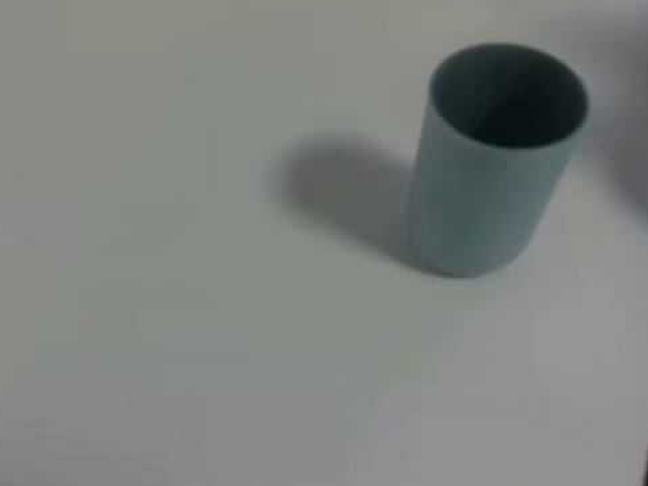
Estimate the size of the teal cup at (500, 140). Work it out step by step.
Actual size ~ 11.2 cm
Edges: (475, 274), (519, 46)
Apparent size = sqrt((519 - 475)**2 + (274 - 46)**2) = 232 px
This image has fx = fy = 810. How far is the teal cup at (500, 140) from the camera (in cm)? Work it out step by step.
Depth = focal length * actual size / apparent size = 810 * 11.2 / 232 = 39.1 cm
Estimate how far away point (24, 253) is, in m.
0.432
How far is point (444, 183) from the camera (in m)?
0.370
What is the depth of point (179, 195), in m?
0.455
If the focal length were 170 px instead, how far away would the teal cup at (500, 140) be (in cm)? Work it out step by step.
Depth = focal length * actual size / apparent size = 170 * 11.2 / 232 = 8.2 cm
